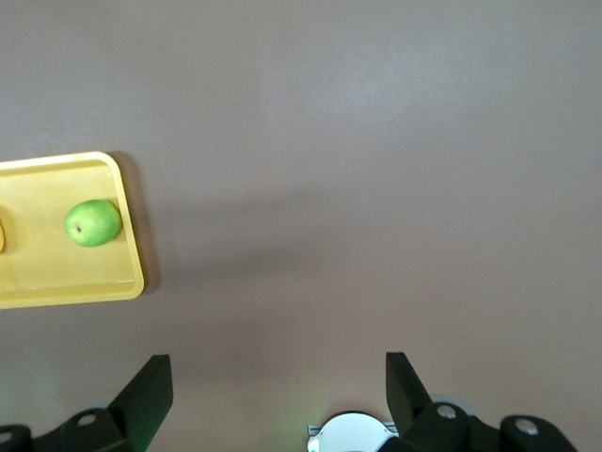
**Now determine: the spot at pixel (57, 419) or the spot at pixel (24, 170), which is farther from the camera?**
the spot at pixel (57, 419)

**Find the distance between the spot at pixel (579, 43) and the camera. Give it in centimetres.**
around 53.0 cm

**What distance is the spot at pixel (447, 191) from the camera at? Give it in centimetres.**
around 59.7 cm

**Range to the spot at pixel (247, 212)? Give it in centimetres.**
around 62.9 cm

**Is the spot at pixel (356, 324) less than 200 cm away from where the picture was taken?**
yes

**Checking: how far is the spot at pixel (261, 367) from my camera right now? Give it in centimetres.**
around 70.4 cm

